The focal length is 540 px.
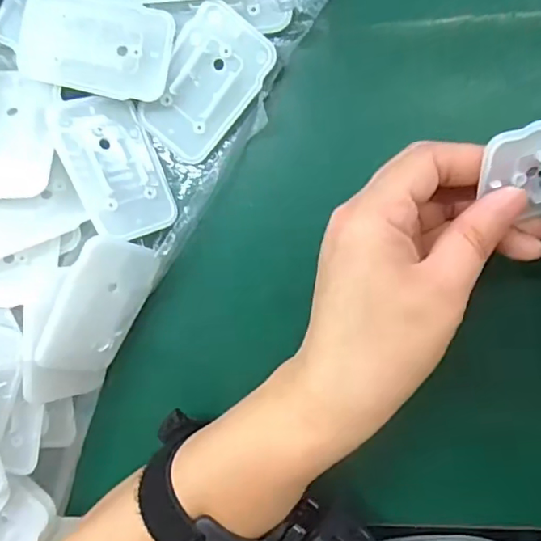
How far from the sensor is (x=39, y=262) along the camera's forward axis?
258 millimetres

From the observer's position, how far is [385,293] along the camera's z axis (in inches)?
7.38

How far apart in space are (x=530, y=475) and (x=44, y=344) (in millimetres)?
257

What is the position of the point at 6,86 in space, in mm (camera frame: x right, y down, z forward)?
(-122, -85, 256)

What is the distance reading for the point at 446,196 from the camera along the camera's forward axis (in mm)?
232

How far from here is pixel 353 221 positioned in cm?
19.5

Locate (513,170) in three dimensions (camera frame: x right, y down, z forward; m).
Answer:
(0.093, -0.038, 0.205)

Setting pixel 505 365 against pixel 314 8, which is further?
pixel 505 365

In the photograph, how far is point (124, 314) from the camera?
0.880ft

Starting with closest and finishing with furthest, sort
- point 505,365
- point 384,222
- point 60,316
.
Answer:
point 384,222, point 60,316, point 505,365

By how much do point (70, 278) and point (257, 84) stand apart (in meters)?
0.123

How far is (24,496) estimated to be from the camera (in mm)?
285

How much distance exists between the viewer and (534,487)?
0.282 metres

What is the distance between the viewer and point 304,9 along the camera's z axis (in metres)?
0.254

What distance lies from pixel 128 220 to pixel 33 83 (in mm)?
78

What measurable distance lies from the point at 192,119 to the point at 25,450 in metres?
0.183

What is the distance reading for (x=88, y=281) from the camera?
24.8 cm

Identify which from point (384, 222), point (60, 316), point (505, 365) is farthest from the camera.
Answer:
point (505, 365)

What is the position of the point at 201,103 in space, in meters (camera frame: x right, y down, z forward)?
(-0.033, -0.080, 0.262)

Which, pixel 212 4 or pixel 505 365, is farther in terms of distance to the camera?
pixel 505 365

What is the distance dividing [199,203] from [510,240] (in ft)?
0.475

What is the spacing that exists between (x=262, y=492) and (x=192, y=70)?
0.190 meters
